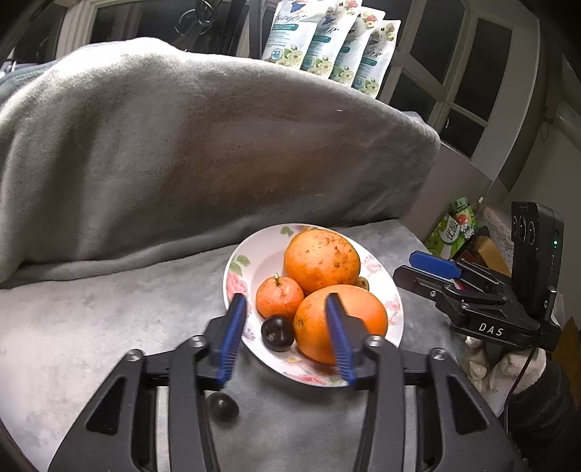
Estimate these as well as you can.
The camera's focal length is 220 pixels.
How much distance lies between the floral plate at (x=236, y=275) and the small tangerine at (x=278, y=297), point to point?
My estimate is 4.4 centimetres.
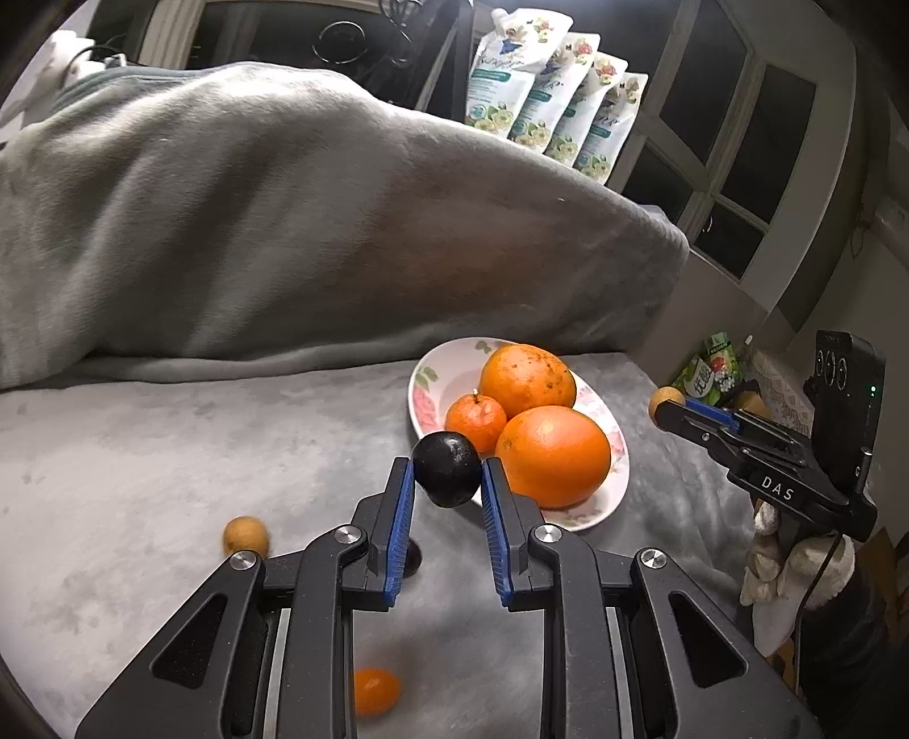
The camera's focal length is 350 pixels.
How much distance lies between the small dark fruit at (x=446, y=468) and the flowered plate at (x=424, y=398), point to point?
My estimate is 12.3 centimetres.
